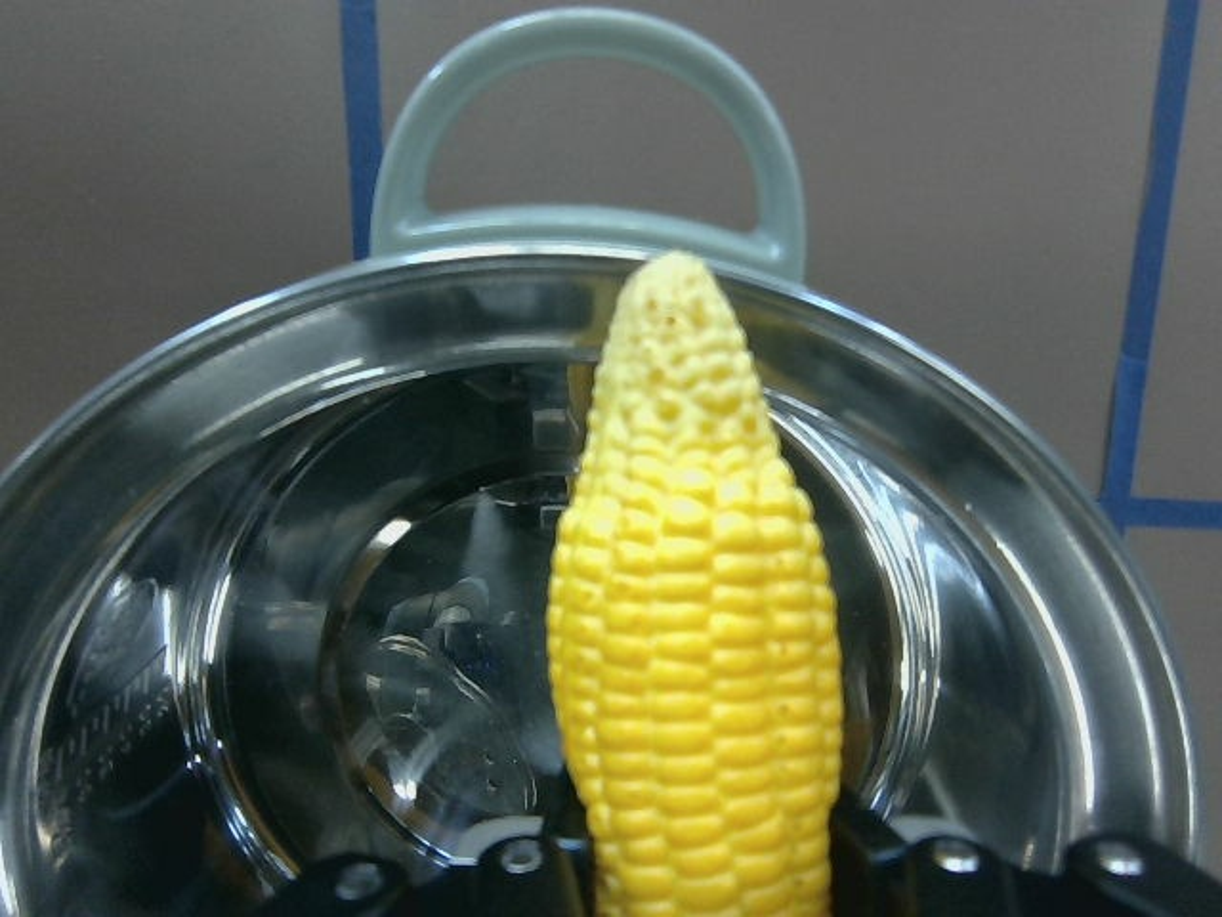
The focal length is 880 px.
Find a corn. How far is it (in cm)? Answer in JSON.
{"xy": [694, 650], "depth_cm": 11.4}
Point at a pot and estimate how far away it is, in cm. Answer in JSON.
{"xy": [277, 543], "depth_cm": 23.1}
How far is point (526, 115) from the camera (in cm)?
25.6
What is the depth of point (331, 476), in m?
0.224
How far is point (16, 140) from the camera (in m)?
0.250
